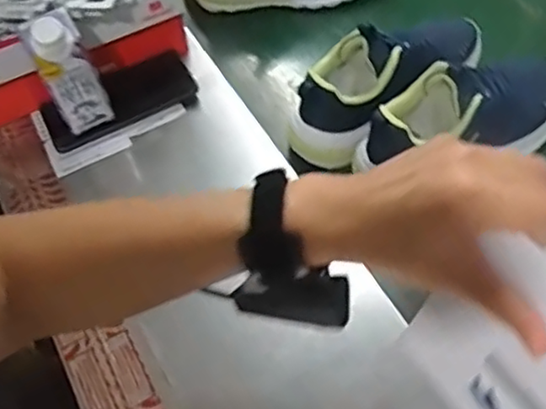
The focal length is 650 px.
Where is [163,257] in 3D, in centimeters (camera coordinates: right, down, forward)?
(-6.3, 3.0, 37.2)

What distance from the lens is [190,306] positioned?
57.8 cm

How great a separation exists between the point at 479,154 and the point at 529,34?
0.556 metres

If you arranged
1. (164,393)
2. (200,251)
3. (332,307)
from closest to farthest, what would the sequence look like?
(200,251)
(332,307)
(164,393)

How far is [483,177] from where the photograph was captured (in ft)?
1.081

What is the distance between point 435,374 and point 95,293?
0.291 m

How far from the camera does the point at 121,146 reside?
694 millimetres

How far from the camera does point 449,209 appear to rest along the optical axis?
0.327m

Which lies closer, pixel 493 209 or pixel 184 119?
pixel 493 209

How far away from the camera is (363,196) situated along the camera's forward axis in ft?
1.178

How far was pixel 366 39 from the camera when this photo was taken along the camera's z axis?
2.045ft

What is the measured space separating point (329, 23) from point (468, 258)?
0.586 metres

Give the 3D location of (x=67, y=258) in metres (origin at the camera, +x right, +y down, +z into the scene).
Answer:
(-0.115, 0.031, 0.369)

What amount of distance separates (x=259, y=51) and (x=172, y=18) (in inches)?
8.93

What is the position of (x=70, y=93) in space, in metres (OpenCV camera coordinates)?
(-0.197, -0.108, 0.638)

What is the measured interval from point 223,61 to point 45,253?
1.926ft

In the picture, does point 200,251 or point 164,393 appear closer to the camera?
point 200,251

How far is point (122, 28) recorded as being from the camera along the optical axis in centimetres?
68.7

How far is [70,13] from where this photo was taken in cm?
62.4

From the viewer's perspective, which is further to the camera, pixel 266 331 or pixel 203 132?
pixel 203 132

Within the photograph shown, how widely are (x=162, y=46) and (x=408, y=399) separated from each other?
46.4 cm

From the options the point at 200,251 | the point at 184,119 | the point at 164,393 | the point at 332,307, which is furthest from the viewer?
the point at 184,119

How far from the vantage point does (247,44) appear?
0.917 m
